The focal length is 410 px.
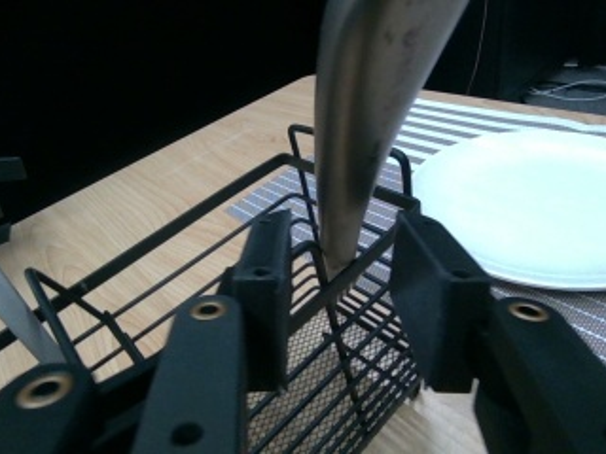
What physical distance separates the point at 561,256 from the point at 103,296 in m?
0.35

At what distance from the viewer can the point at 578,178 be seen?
33.5 cm

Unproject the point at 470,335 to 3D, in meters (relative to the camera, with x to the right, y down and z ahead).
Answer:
(0.032, 0.021, 0.078)

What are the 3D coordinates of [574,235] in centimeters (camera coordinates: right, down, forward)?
(19.1, 0.6, 28.7)

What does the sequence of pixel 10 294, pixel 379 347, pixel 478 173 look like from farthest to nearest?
1. pixel 478 173
2. pixel 379 347
3. pixel 10 294

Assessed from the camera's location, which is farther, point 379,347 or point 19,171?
point 19,171

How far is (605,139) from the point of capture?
1.139ft

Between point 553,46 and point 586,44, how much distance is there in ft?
0.72

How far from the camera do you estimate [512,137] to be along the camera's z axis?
15.17 inches

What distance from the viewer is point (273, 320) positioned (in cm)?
7.6

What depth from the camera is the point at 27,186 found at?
578mm

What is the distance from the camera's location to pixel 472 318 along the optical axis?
0.08 metres

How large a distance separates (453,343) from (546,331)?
0.059ft

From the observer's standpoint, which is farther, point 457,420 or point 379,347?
point 379,347

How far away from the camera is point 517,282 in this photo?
0.25 meters

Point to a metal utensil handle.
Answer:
[366, 123]

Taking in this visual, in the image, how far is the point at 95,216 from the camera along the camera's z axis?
0.46m
